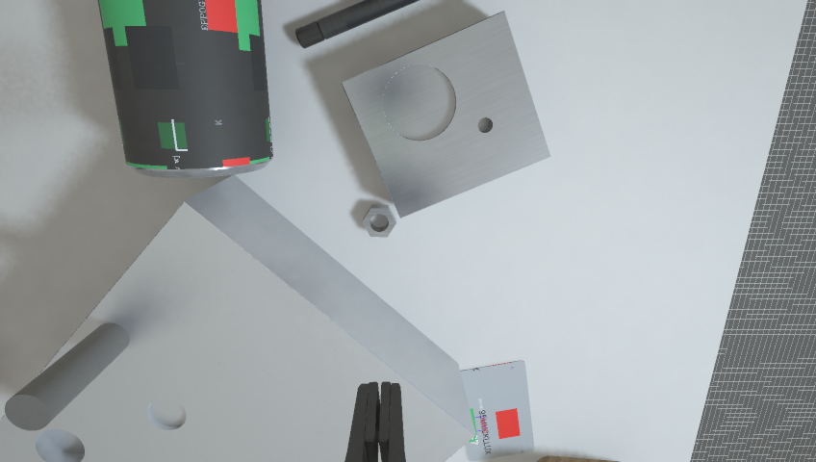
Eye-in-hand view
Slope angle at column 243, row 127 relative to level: 55°
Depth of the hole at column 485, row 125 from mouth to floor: 11 mm
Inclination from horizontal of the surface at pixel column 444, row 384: 90°
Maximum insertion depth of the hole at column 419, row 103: 4 mm
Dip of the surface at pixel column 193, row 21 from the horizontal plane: 26°
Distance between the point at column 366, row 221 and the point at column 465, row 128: 87 mm
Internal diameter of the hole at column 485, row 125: 9 mm
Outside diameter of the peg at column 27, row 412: 18 mm
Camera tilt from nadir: 17°
